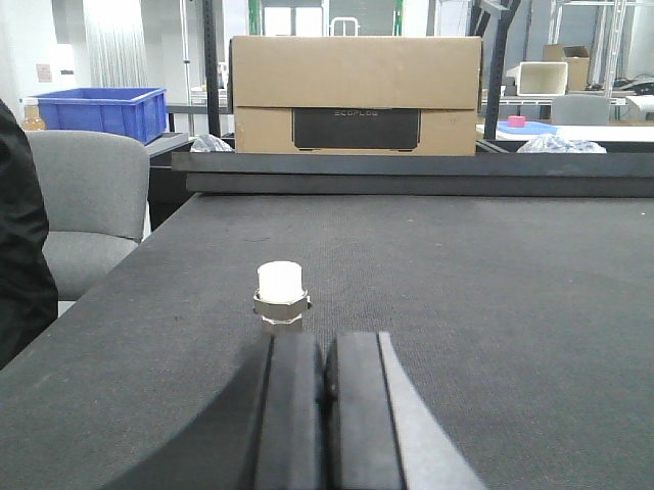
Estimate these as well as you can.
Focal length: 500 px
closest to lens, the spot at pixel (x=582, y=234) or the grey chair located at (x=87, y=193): the spot at pixel (x=582, y=234)
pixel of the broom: broom not found
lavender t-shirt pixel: lavender t-shirt not found
